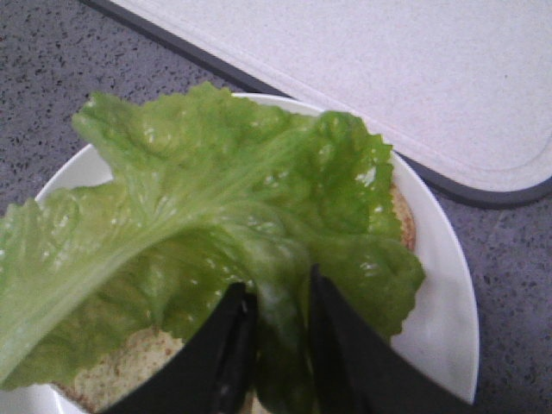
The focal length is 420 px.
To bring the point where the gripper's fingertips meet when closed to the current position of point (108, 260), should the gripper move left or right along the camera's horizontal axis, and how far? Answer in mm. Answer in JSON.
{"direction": "left", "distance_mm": 49}

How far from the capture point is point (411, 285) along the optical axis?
5.14 inches

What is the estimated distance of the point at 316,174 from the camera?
13.4 cm

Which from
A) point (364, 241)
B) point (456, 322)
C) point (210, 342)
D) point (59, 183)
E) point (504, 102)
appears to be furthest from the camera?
point (504, 102)

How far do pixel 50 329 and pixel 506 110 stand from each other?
0.668 feet

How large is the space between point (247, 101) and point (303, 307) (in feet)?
0.25

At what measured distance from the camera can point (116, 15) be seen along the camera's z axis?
231mm

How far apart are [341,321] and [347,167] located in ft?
0.21

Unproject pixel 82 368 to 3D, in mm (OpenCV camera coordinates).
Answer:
(-57, 51, 127)

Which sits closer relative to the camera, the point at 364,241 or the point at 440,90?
the point at 364,241

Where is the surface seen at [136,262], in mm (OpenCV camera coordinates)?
(-38, 18, 118)

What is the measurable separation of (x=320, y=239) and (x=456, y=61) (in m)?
0.14

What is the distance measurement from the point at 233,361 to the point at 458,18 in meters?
0.21

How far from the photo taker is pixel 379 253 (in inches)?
5.03

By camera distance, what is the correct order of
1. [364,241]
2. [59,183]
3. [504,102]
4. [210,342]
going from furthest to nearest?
[504,102] → [59,183] → [364,241] → [210,342]

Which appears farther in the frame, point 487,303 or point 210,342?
point 487,303

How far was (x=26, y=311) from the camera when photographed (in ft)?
0.39

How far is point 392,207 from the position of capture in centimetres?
14.5

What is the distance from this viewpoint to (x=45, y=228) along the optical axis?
0.425ft

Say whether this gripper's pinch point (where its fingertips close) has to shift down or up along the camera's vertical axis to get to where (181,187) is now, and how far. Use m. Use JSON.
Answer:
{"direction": "up", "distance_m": 0.035}

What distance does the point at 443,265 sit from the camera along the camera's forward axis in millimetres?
163

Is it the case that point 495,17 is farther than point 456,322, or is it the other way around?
point 495,17

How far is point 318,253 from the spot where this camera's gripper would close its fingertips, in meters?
0.02

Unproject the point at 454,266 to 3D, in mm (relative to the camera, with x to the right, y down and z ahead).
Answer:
(68, 26, 162)

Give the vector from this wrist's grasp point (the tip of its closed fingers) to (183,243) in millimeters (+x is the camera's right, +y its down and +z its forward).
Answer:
(-28, -19, 1)

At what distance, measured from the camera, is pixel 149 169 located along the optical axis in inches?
5.04

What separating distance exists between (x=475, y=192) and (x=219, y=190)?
12.2 cm
